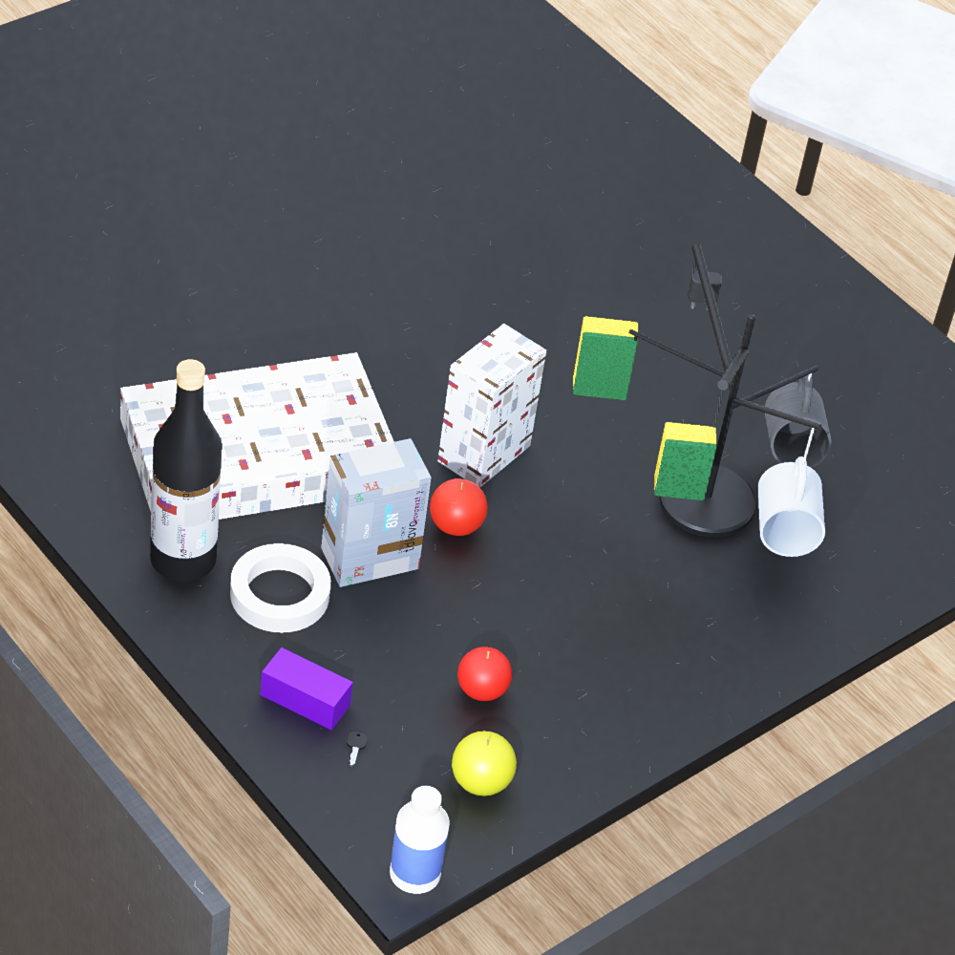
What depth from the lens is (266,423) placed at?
3.19 m

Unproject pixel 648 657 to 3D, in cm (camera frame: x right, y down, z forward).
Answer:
(19.5, 20.5, 306.6)

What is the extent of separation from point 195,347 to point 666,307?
24.15 inches

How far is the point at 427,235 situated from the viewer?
352.9 centimetres

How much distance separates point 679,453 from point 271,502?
0.49 metres

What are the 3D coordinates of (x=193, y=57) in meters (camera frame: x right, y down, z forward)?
(-0.394, -0.582, 3.736)

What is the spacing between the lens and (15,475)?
315.8 cm

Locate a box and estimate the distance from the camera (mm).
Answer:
(491, 405), 3121 mm

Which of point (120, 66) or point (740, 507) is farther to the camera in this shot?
point (120, 66)

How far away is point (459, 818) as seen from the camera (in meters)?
2.88

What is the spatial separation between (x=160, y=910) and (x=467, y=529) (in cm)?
72.8

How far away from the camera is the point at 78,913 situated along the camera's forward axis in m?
2.77

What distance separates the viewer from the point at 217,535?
3062 millimetres

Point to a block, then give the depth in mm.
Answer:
(306, 689), 2930 mm

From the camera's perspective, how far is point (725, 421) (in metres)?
3.14

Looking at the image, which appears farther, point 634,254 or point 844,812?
point 634,254

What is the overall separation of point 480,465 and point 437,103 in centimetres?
73.1

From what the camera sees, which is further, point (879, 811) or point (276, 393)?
point (276, 393)

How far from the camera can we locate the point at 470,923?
12.098ft
